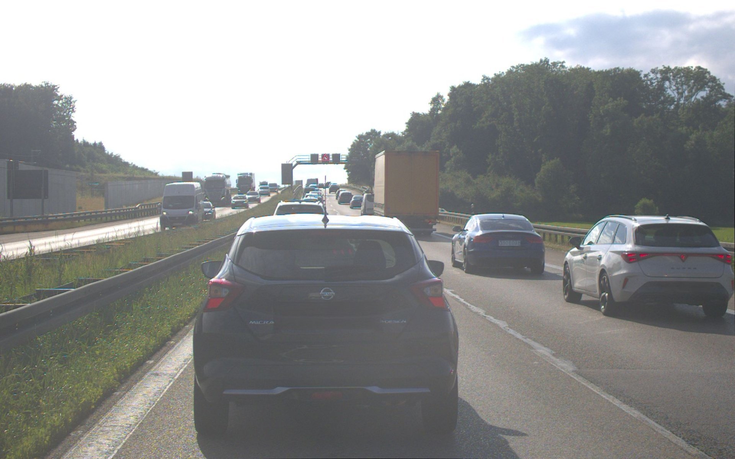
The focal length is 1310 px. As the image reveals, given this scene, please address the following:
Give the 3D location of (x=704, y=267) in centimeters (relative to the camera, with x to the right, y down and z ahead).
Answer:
(458, 57, 1768)

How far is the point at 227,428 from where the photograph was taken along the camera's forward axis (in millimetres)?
8289

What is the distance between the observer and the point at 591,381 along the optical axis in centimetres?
1162

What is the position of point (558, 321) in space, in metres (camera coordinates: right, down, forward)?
(2.64, 1.31, 17.86)

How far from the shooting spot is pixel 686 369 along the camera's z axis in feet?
41.6

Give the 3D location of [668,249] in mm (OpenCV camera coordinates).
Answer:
(4091, 333, 17684)

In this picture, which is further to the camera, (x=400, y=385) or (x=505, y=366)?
(x=505, y=366)

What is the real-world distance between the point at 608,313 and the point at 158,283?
653 centimetres

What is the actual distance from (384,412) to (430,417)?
17.1 inches

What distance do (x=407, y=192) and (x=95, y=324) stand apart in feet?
158

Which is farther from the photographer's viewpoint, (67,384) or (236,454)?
(67,384)

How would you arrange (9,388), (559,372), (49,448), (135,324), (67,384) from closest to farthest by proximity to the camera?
(49,448), (9,388), (67,384), (559,372), (135,324)

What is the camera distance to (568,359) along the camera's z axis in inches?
530

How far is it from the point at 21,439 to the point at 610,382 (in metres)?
5.60

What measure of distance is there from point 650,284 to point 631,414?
8.17 meters

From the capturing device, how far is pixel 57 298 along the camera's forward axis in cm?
1265

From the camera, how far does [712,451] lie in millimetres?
8200

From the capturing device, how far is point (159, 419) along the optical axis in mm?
9417

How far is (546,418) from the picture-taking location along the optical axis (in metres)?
9.54

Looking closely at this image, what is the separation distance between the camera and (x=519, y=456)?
807 cm

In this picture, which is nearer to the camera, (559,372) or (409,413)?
(409,413)

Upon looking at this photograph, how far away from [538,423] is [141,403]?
121 inches

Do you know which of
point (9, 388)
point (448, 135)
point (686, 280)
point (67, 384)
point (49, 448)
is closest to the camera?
point (49, 448)
